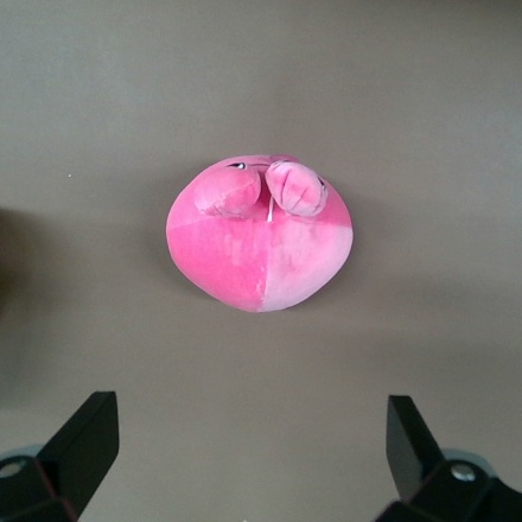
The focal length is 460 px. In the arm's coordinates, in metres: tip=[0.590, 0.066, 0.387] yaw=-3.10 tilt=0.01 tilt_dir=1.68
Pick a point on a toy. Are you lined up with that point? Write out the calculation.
Toy: at (259, 231)
Where the gripper would land: (273, 267)
Gap right in the image ~ -0.012 m
Gap up in the image ~ 0.034 m
Image right, in the arm's axes = (cos(yaw), sin(yaw)) = (cos(-3.10), sin(-3.10)) = (-0.999, -0.042)
Image up, in the arm's axes = (-sin(yaw), cos(yaw)) = (0.042, -0.999)
Move = gap right * image right + gap up * image up = -0.012 * (-0.999, -0.042) + 0.034 * (0.042, -0.999) = (0.013, -0.033) m
New position = tip + move = (0.590, 0.066) + (0.013, -0.033) = (0.603, 0.033) m
Distance to move = sqrt(0.013**2 + (-0.033)**2) = 0.035 m
Lined up (within 0.02 m)? 0.035 >= 0.02, so no
